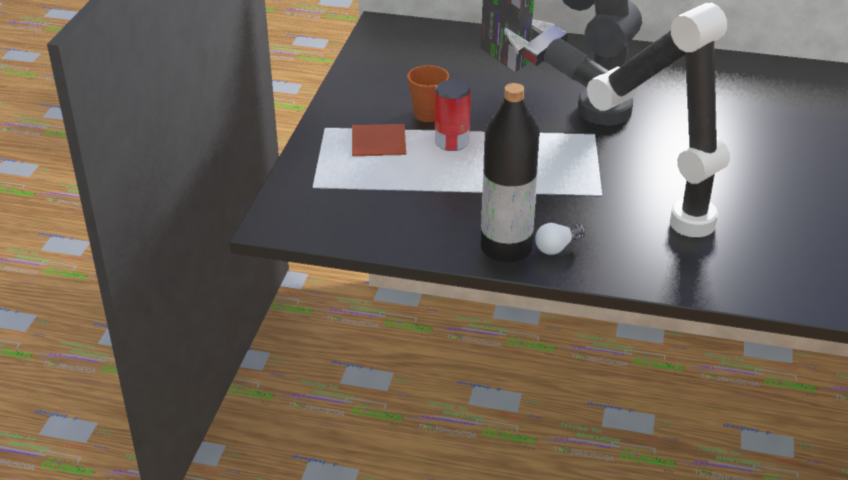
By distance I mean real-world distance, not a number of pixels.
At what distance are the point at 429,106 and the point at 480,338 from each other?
35.70 inches

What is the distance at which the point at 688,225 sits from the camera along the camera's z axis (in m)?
2.07

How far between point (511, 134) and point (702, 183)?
367 mm

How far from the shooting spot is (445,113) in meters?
2.24

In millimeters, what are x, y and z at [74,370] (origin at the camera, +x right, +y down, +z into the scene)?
(-865, 323, 2999)

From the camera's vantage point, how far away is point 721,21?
75.08 inches

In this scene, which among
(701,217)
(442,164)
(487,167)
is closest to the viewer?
(487,167)

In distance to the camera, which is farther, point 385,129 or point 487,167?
point 385,129

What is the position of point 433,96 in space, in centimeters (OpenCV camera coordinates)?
(1.8, -27.7, 233.6)

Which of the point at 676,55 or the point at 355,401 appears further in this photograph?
the point at 355,401

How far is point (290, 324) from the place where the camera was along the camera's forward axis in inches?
123.32

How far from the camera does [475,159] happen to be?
2.27 m

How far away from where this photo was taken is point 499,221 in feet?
6.51

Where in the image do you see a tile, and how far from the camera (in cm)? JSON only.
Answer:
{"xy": [378, 140], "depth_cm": 231.7}

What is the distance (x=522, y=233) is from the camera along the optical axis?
78.92 inches

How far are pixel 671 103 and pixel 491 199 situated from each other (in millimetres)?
640

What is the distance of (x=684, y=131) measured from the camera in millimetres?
2352

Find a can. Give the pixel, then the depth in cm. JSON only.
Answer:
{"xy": [452, 115], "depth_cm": 224.2}

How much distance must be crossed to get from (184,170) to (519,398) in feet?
3.26
